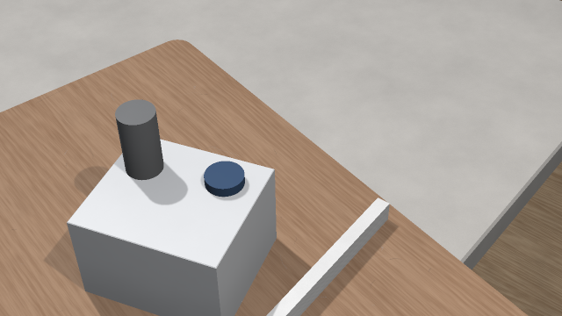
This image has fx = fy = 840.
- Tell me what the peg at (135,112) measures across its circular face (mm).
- 26 mm
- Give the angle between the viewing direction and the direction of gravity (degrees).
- 48 degrees
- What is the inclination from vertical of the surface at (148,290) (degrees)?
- 0 degrees
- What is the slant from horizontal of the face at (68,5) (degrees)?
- 0 degrees
